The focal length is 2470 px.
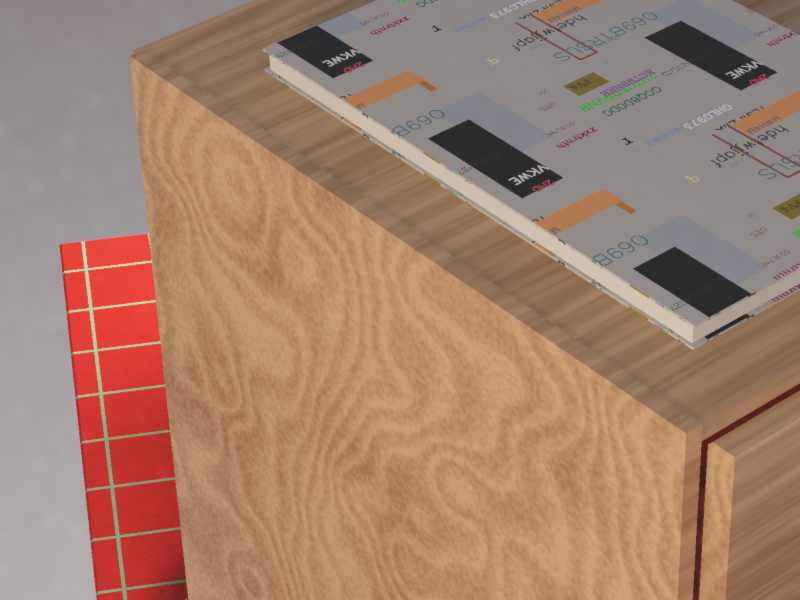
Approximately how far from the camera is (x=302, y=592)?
1067 mm

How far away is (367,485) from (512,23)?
193mm

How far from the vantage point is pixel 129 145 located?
382.3 cm

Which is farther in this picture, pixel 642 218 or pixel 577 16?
pixel 577 16

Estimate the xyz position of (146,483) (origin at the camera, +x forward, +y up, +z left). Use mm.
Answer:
(1803, -134, 185)

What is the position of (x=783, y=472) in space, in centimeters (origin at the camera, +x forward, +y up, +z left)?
(82.0, -5.7, -12.7)

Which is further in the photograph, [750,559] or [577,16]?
[577,16]

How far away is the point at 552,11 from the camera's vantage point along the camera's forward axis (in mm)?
993

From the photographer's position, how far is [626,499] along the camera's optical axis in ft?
2.743

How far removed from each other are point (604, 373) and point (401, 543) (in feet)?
0.611

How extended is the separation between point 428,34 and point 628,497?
23.5cm

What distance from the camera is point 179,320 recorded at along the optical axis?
1.056 meters

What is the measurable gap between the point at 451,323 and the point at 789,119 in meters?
0.154

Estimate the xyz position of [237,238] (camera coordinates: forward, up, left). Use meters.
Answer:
(0.983, 0.024, 0.065)

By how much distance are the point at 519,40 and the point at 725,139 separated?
105 mm

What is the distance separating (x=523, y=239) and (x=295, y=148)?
0.105m

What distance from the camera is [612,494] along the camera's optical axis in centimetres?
84.2

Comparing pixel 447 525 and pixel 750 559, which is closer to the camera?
pixel 750 559

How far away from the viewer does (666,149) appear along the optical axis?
0.909 m

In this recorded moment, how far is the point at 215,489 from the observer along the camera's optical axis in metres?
1.096

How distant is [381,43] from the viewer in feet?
3.204
